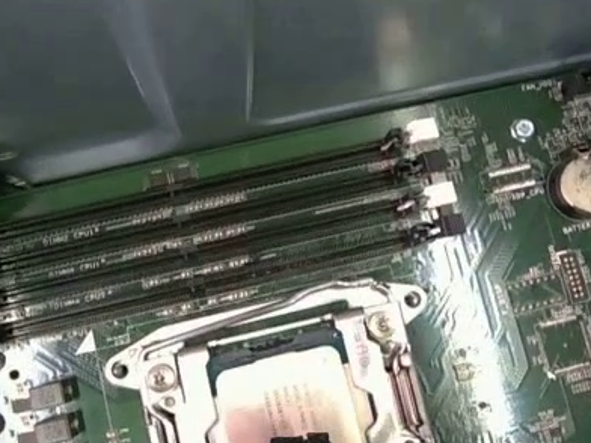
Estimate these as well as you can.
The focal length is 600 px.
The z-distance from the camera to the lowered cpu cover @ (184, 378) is 177 mm.
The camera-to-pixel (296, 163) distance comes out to 194 mm.
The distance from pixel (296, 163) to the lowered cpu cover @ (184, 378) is 76 mm.
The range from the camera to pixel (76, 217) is 186 mm.
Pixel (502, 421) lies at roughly 190 mm from the camera.
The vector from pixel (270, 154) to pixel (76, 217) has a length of 65 mm.
